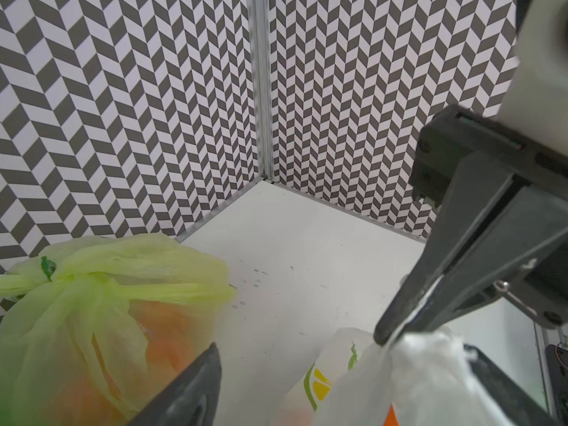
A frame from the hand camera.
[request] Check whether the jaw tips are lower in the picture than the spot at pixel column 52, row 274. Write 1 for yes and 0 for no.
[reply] 1
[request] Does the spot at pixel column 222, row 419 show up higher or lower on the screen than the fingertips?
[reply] lower
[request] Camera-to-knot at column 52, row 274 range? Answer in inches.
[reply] 10.5 in
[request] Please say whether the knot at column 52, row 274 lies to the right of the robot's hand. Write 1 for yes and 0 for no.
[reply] 0
